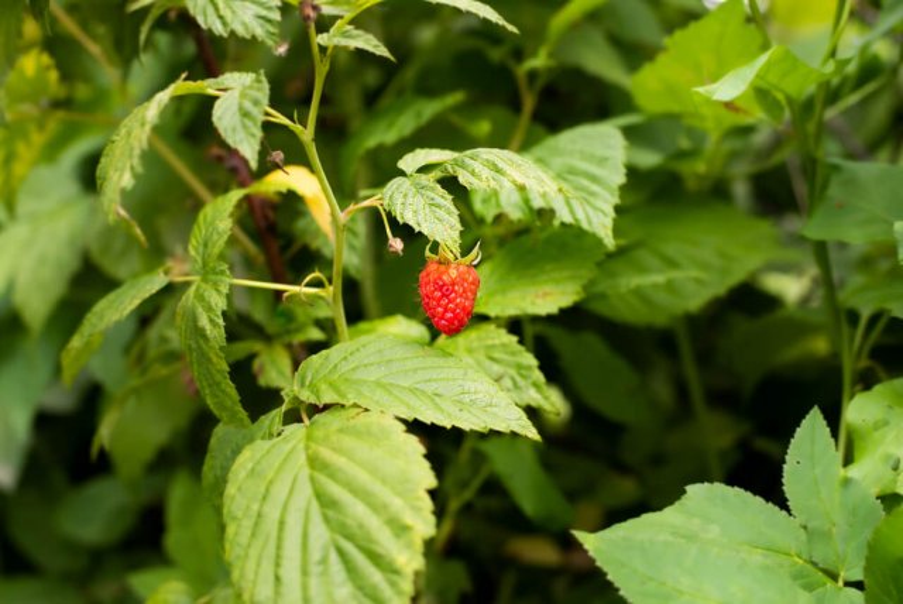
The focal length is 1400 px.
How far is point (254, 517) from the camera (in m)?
0.328
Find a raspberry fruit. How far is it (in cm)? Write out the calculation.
Pixel: (449, 294)
Opposite edges: (447, 261), (450, 335)
Apparent size = √((450 - 447)² + (335 - 261)²) = 74 px
Actual size ≈ 1.9 cm
Distance = focal length × actual size / apparent size = 1400 × 1.9 / 74 = 35.9 cm
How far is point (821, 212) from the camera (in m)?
0.430
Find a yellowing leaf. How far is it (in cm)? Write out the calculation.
Pixel: (304, 191)
Opposite edges: (274, 170), (332, 222)
Apparent size = √((332 - 274)² + (222 - 170)²) = 78 px
Actual size ≈ 2.3 cm
Distance = focal length × actual size / apparent size = 1400 × 2.3 / 78 = 41.3 cm
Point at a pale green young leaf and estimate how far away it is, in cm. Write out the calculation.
Pixel: (409, 385)
Opposite edges: (302, 363), (534, 428)
Apparent size = √((534 - 302)² + (428 - 363)²) = 241 px
Actual size ≈ 5.9 cm
Distance = focal length × actual size / apparent size = 1400 × 5.9 / 241 = 34.3 cm
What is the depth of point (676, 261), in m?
0.480
